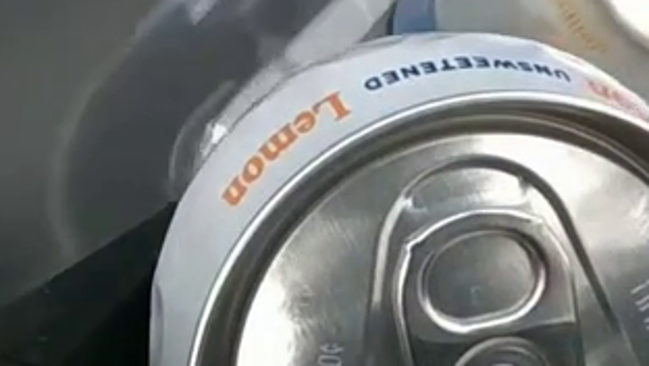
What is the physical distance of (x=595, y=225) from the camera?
7.0cm

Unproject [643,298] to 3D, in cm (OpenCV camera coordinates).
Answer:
(3.4, 1.2, 7.1)

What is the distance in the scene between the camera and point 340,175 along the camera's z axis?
0.069 meters

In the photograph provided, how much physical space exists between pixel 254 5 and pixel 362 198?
17.3 cm

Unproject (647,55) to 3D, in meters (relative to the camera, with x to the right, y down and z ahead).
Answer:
(0.059, -0.023, 0.118)

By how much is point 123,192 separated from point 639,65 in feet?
0.538

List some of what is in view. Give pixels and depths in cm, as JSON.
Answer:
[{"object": "pale blue-and-white can", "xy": [477, 298], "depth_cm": 7.1}]

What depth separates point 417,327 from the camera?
0.230ft

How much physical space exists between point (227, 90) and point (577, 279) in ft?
0.567

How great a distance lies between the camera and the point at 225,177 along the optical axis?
7.5 centimetres

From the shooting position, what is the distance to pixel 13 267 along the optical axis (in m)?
0.222

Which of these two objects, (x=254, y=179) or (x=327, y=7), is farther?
(x=327, y=7)

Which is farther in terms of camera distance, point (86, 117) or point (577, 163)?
point (86, 117)

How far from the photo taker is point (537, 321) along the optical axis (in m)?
0.071

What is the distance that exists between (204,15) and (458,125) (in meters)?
0.175

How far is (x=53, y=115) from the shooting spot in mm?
222

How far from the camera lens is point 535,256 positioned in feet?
0.232
